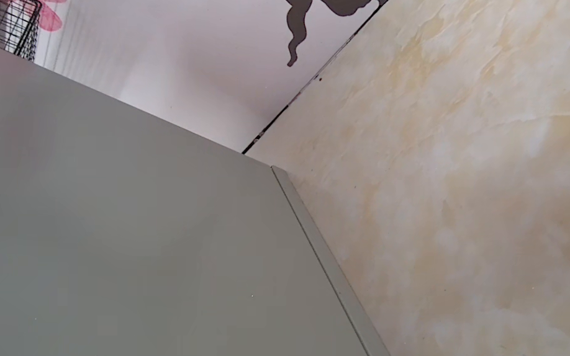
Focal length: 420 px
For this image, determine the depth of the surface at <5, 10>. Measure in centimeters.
65.8 centimeters, roughly.
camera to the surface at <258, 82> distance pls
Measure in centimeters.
Close to 70.9 centimeters.
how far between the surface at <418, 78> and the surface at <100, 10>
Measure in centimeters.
Estimated: 48.3 centimeters.
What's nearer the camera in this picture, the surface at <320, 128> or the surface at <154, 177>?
The closer one is the surface at <154, 177>.
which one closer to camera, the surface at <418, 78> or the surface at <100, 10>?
The surface at <418, 78> is closer to the camera.
